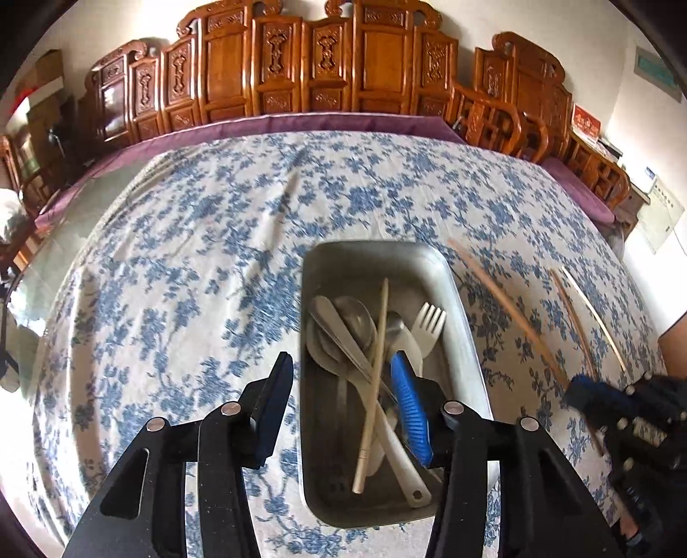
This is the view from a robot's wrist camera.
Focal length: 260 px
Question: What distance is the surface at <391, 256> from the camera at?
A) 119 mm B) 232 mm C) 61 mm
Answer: B) 232 mm

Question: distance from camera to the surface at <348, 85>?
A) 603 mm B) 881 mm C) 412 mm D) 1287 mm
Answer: B) 881 mm

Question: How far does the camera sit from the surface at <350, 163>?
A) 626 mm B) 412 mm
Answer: B) 412 mm

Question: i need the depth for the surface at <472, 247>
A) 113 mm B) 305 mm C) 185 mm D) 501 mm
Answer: B) 305 mm

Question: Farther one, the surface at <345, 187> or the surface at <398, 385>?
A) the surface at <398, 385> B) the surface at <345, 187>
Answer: B) the surface at <345, 187>

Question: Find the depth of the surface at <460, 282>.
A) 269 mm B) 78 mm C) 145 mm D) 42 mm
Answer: A) 269 mm

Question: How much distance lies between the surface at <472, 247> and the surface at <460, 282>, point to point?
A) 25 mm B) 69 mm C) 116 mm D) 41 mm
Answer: B) 69 mm

